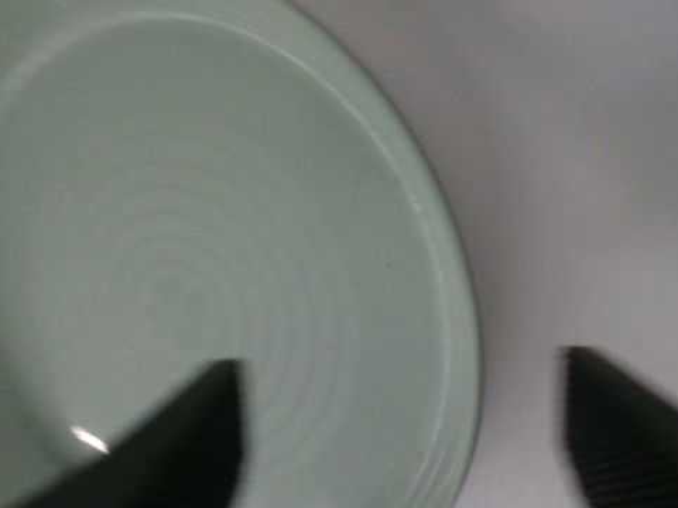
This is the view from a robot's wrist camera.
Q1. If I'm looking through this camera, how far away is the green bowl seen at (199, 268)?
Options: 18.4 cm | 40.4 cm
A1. 18.4 cm

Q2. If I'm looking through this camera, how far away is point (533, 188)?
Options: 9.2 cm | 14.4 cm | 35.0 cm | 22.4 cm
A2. 14.4 cm

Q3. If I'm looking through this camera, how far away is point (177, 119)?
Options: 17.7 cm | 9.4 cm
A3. 17.7 cm

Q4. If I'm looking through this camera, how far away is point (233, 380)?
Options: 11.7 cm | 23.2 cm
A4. 11.7 cm

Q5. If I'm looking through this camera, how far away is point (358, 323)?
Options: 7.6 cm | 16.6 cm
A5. 16.6 cm

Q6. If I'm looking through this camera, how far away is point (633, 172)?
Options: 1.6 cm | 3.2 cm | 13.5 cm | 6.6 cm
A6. 13.5 cm

